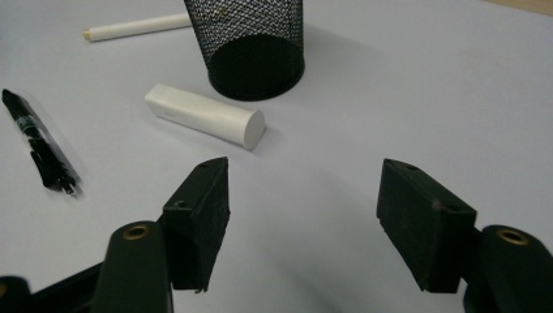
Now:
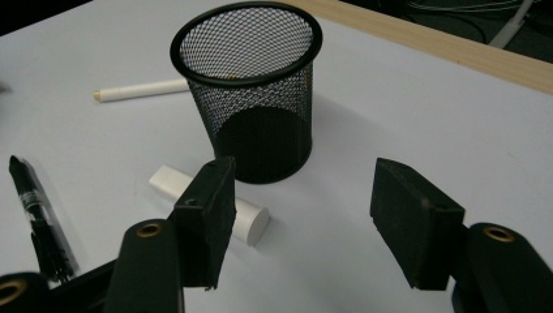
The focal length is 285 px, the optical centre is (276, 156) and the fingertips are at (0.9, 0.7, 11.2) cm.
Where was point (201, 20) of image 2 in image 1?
out of view
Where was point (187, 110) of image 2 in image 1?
[180, 44]
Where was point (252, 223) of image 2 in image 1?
[246, 125]
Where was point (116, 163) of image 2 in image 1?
[111, 92]
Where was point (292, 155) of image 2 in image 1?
[286, 75]
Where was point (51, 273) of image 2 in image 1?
[52, 180]
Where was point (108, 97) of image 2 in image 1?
[98, 36]
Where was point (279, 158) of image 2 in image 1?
[273, 78]
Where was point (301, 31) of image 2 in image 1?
out of view
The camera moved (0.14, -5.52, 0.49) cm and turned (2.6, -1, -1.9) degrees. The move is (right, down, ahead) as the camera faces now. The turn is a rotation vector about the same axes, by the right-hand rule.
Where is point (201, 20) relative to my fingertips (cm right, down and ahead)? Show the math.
Match in image 1: out of view, so can't triangulate
Depth by eye ≈ 18.7 cm
Right of the camera = (x - centre x) * depth / focal length = (201 - 276) * 18.7 / 285 = -4.9 cm
Down from the camera = (y - centre y) * depth / focal length = (20 - 156) * 18.7 / 285 = -8.9 cm
From the fingertips = (right, down, depth) - fingertips = (-4.9, -8.9, 18.7) - (0.9, 0.7, 11.2) = (-5.8, -9.6, 7.5) cm
Would closing now pinch that exact spot? no
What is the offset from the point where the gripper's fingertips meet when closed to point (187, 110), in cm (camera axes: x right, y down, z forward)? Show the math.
Match in image 1: (180, 44)
Lens distortion: small
With the camera's turn undone = (180, 44) rotated by (-2.6, 1, 1.9) degrees = (191, 56)
Disparity in y = 56 - 110 = -54 px
Pixels from centre = 56 - 156 = -100 px
Depth = (focal length * move down - pixels from centre * move ahead) / disparity = (285 * (-5.52) - (-100) * 0.49) / (-54) = (-1573.2 - (-49)) / (-54) = -1524.2 / (-54) = 28.2 cm
Right of the camera = (x - centre x) * depth / focal length = (187 - 276) * 28.2 / 285 = -8.8 cm
Down from the camera = (y - centre y) * depth / focal length = (110 - 156) * 28.2 / 285 = -4.6 cm
From the fingertips = (right, down, depth) - fingertips = (-8.8, -4.6, 28.2) - (0.9, 0.7, 11.2) = (-9.7, -5.3, 17.0) cm
Would closing now pinch that exact spot? no
